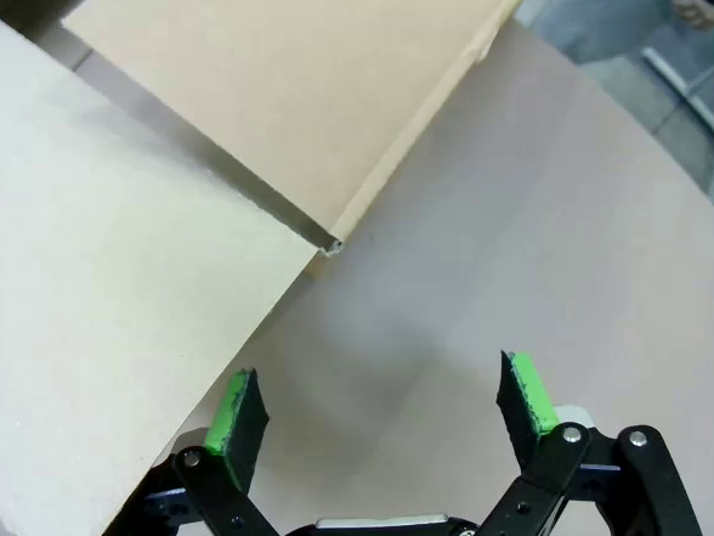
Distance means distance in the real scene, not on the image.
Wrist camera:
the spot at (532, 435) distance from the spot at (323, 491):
17 cm
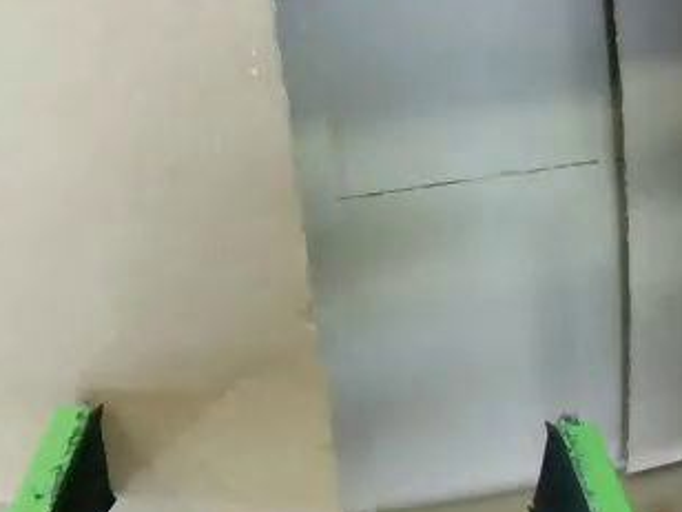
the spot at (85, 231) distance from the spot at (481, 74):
15 cm
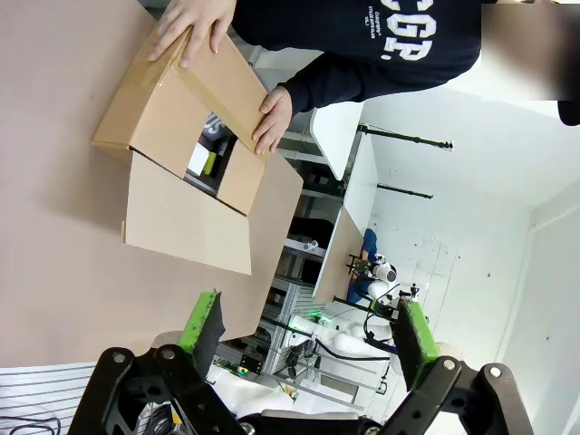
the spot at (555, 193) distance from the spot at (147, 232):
324 cm
